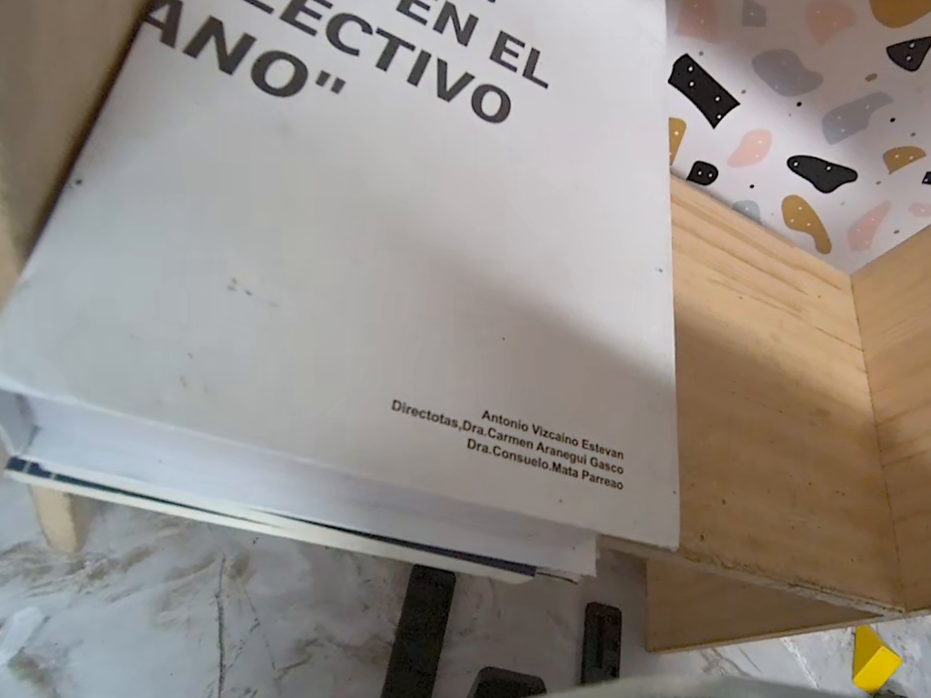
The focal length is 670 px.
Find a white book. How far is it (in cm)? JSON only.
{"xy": [333, 330], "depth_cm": 15.1}
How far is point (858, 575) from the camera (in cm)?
32.8
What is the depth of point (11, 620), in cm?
32.8
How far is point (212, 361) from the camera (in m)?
0.136
